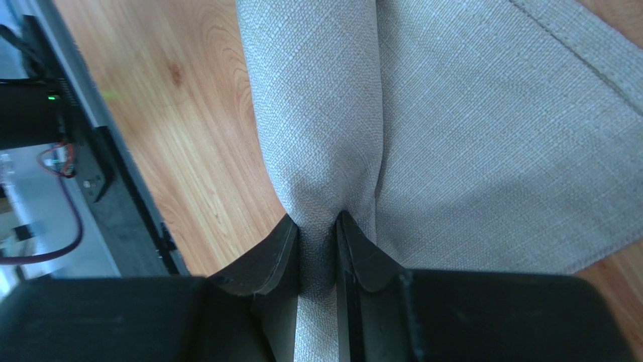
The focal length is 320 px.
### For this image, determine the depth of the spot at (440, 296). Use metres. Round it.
0.03

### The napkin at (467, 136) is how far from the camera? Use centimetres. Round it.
12

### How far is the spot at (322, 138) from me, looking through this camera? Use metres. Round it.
0.12

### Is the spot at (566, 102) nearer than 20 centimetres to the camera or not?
Yes

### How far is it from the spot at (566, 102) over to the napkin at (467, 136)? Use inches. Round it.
1

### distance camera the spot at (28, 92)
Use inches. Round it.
12

